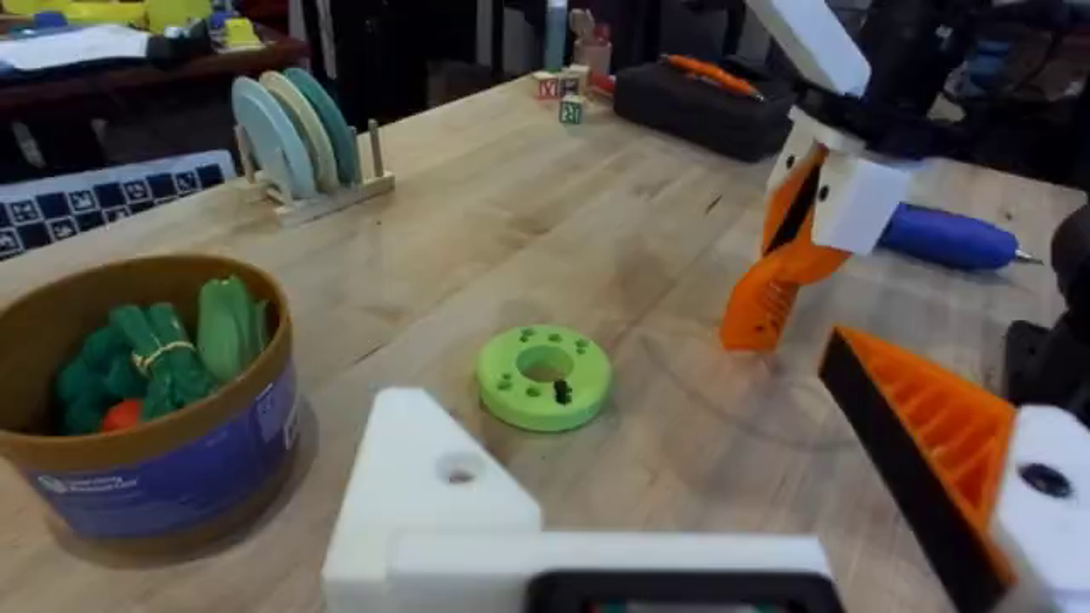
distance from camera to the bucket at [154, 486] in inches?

10.3 inches

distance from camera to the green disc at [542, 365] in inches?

16.8 inches

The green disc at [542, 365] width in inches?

3.4 inches

